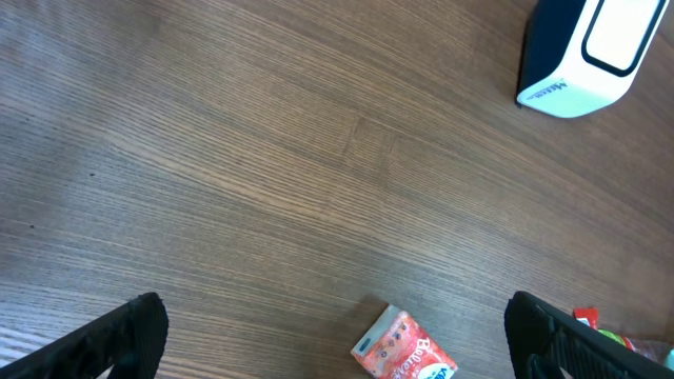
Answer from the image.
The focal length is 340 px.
**What's the camera's distance to the spot at column 7, row 148?
(1) 38 cm
(2) 129 cm
(3) 70 cm
(4) 21 cm**
(4) 21 cm

**Say the depth of the spot at column 57, row 90.
(1) 22 cm
(2) 34 cm**
(1) 22 cm

**In this photo, does the spot at column 567, row 208 lie less than 76 cm from the point the shot was taken from?
(1) Yes
(2) No**
(1) Yes

**Let me know whether the spot at column 74, row 153 is farther from the camera than 50 cm.
(1) No
(2) Yes**
(1) No

**The spot at column 407, row 177: how much farther than the spot at column 91, row 234?
(1) 8 cm
(2) 5 cm**
(1) 8 cm

**distance from camera to the spot at column 95, row 348?
(1) 3 cm
(2) 7 cm
(3) 1 cm**
(2) 7 cm

